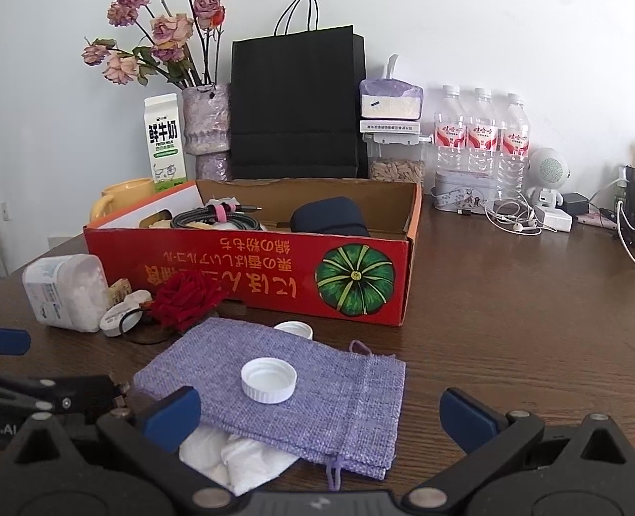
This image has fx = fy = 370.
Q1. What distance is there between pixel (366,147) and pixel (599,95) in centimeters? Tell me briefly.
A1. Around 51.2cm.

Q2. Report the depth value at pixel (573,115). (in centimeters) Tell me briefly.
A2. 56.7cm.

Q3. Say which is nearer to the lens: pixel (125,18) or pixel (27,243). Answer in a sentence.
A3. I'd say pixel (125,18).

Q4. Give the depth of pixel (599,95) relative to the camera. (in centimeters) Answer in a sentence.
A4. The depth is 52.8cm.

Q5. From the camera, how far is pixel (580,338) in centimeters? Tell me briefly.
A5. Estimated at 24.6cm.

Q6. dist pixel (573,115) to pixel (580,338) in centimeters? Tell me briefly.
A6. About 56.4cm apart.

